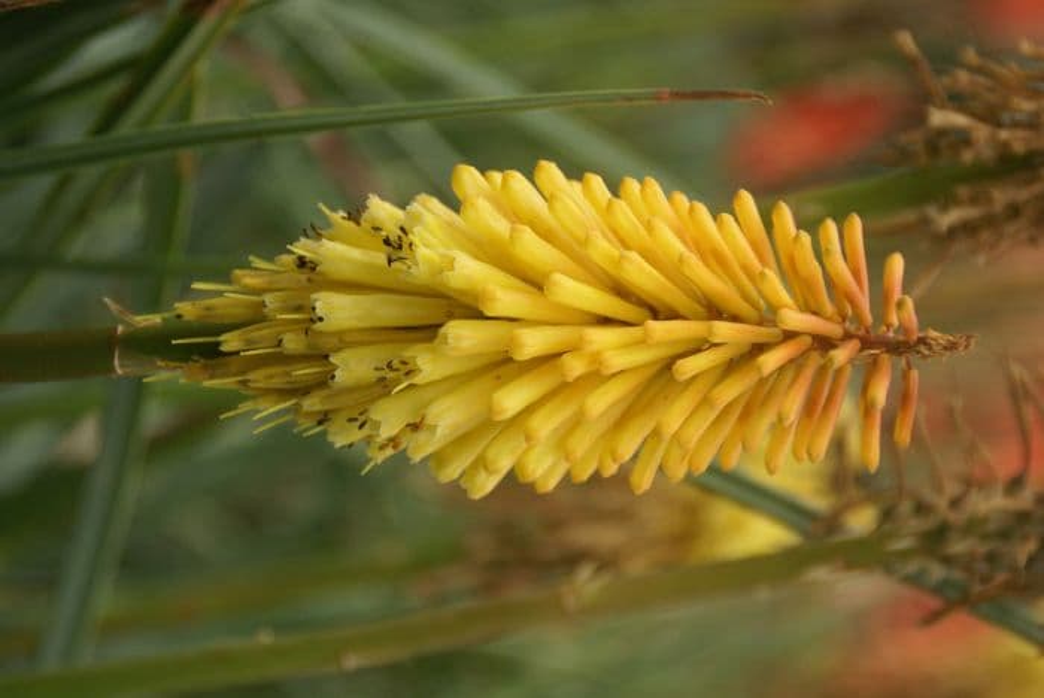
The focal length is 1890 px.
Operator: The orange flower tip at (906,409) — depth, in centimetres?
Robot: 33.7cm
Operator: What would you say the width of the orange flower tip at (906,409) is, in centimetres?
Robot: 0.3cm
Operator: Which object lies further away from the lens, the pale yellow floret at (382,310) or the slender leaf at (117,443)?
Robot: the slender leaf
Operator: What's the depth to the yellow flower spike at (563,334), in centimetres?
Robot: 32.3cm
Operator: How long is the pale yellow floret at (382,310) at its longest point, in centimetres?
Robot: 2.8cm
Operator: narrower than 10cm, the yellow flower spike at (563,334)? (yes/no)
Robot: yes
